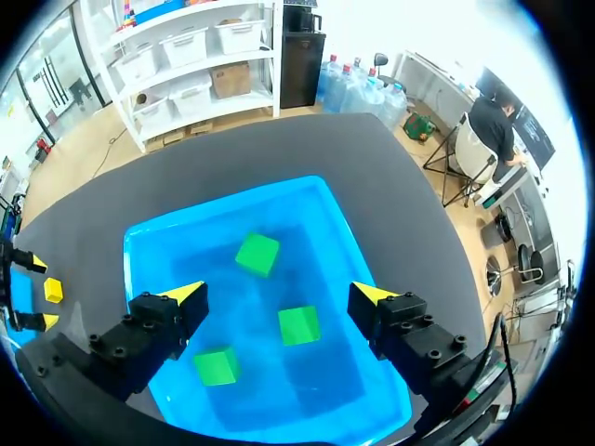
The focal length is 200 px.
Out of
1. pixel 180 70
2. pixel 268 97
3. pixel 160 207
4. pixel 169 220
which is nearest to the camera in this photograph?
pixel 169 220

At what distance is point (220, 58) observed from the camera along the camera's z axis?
0.83 m

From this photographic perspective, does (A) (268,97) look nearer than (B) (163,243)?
No

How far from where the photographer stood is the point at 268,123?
0.951ft

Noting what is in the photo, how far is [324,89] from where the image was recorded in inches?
50.70

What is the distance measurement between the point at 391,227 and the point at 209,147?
0.892 ft

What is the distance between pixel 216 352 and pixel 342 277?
0.12 meters

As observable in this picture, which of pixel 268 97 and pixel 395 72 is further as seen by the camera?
pixel 395 72

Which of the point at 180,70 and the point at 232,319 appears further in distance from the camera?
the point at 180,70

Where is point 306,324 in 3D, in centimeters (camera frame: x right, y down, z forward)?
(1.6, 8.2, 13.3)

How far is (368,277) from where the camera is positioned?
0.12m

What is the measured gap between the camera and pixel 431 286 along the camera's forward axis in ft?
0.59

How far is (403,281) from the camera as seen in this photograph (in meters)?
0.18

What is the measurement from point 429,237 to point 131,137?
205.8 cm

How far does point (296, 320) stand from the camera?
0.443ft

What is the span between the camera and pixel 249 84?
119.3cm

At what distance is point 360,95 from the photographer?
1.03m

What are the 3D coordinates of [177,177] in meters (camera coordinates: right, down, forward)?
(-0.148, -0.055, 0.236)

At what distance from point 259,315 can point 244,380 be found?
72 millimetres

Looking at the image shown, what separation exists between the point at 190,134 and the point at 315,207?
4.786 feet

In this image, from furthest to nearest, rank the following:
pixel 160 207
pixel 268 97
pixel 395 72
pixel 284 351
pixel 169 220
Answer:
pixel 395 72
pixel 268 97
pixel 160 207
pixel 284 351
pixel 169 220

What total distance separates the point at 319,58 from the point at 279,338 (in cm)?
158.4

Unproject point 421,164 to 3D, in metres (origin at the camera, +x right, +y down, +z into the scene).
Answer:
(1.032, -0.395, 1.197)
